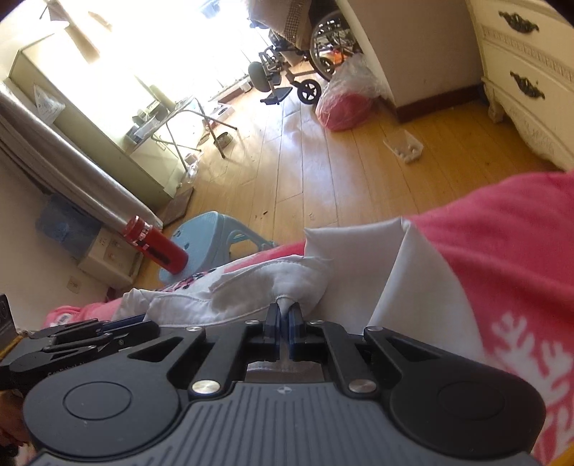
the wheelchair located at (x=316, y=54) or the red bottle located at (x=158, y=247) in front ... red bottle
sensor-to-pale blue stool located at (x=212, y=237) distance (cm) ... 74.0
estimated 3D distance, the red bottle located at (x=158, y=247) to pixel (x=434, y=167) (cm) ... 88.3
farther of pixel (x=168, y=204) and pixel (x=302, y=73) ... pixel (x=168, y=204)
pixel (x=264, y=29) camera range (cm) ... 193.2
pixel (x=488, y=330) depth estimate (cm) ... 10.9
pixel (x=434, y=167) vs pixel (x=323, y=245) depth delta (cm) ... 61.6
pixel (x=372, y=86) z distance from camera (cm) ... 99.8
